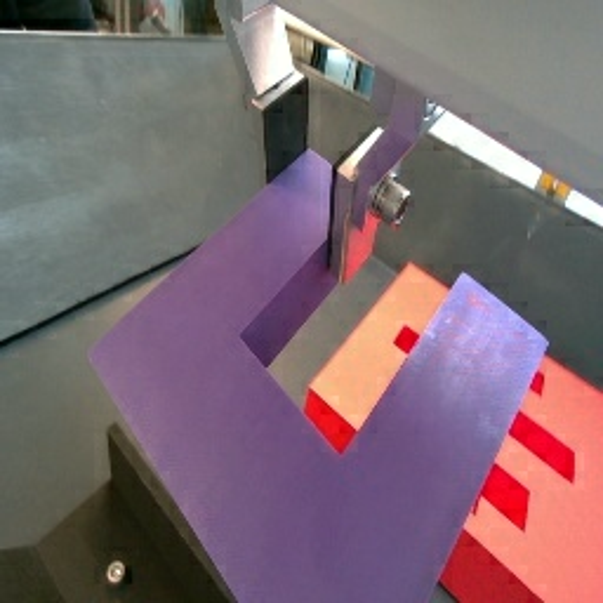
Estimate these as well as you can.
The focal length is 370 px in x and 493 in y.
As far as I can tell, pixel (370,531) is 12.6 cm from the camera.
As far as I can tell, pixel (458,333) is 16.0 cm from the camera.
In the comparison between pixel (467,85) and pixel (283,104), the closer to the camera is pixel (467,85).
